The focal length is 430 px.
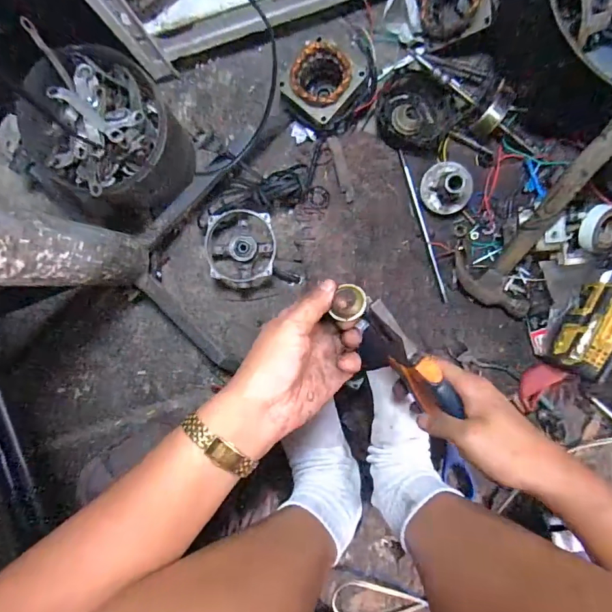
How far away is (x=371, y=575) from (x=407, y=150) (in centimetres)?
53.0

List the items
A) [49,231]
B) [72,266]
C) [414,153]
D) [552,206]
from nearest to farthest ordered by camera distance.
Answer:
[49,231] < [72,266] < [552,206] < [414,153]

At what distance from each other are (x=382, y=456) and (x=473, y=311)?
204 millimetres

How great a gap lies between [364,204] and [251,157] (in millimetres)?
154

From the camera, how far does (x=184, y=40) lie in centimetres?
46.8

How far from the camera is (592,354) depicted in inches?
17.39

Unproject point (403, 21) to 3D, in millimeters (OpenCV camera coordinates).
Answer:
(116, -336, 503)

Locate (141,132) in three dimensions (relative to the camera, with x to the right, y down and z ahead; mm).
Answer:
(-161, -169, 416)

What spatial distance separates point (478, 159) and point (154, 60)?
39.4cm

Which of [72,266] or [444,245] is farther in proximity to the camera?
[444,245]

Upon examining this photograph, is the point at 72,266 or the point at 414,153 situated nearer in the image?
the point at 72,266

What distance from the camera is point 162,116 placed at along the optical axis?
1.312 ft

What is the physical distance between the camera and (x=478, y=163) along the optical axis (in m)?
0.499

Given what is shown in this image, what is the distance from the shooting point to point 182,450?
0.274 metres

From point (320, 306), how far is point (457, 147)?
309mm

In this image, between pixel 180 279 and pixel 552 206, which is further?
pixel 180 279

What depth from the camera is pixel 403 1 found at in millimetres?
502

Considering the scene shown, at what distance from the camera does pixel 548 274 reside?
1.560 feet

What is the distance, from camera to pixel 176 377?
1.807ft

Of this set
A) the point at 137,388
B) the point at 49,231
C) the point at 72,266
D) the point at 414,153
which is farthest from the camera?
the point at 137,388

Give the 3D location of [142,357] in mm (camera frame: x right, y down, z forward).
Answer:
(-213, 67, 553)

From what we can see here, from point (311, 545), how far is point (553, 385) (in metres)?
0.342

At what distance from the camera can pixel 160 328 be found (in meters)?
0.547
